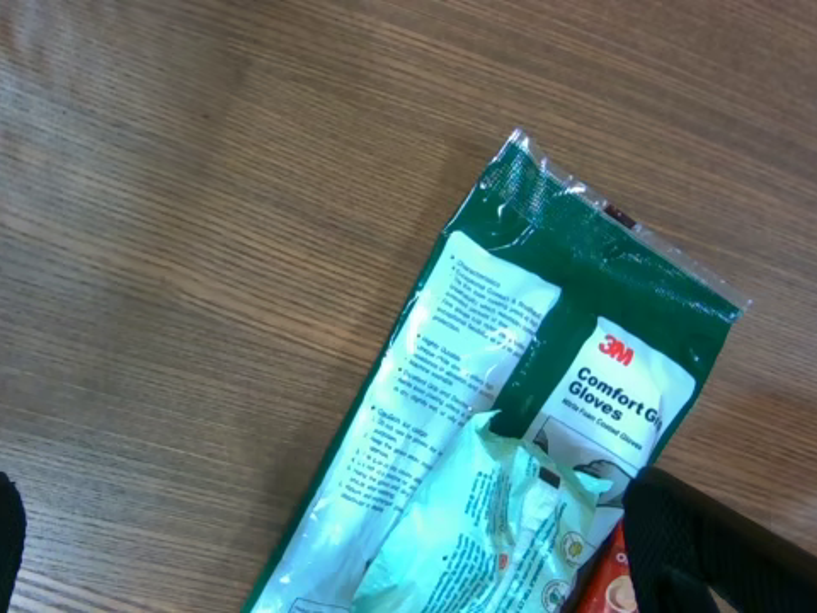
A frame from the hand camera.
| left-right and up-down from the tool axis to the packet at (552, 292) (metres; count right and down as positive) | (0.090, 0.022) |
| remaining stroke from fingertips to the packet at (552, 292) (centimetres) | 13.7 |
